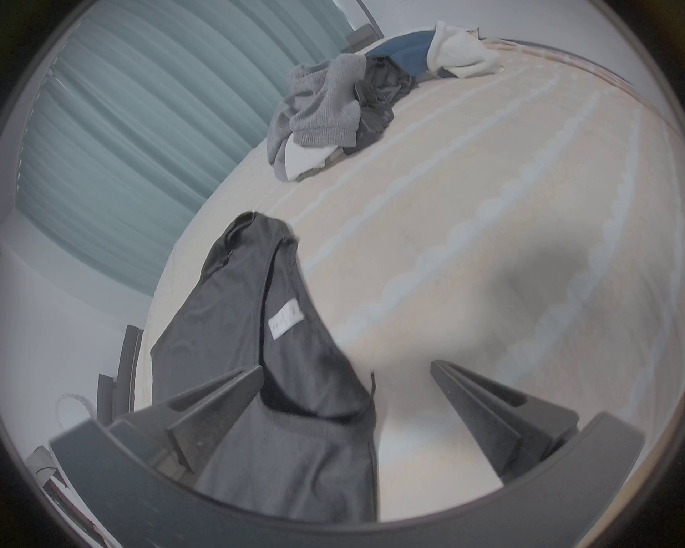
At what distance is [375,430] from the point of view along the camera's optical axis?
0.087m

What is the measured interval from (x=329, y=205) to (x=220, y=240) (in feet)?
0.641

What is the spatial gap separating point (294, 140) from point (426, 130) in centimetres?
17.9

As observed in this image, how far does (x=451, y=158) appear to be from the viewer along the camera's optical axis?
140 millimetres

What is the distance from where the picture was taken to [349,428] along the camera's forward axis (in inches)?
3.63

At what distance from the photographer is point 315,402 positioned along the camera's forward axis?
0.364 feet

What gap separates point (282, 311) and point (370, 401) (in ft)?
0.343

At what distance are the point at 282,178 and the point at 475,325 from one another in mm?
343

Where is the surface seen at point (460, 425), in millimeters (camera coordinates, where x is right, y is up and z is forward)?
(60, -76, 67)

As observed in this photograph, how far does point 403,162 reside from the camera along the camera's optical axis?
6.68 inches

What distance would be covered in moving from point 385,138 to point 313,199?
128 millimetres

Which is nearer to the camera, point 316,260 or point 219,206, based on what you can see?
point 316,260

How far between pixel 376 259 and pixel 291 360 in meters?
0.100

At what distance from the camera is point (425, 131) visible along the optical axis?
0.177 meters

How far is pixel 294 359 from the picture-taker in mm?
130

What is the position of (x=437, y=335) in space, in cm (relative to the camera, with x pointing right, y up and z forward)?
(5.4, -3.4, 9.4)

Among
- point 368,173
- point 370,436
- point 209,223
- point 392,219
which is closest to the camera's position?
point 370,436

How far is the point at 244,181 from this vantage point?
52.2 centimetres

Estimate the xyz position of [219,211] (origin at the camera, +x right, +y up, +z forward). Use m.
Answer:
(-0.408, 0.211, 0.531)

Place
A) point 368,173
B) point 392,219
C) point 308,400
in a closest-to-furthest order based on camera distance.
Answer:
point 308,400
point 392,219
point 368,173

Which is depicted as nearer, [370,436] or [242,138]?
[370,436]

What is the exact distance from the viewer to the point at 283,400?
12.0 cm

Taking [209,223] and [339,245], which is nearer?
[339,245]
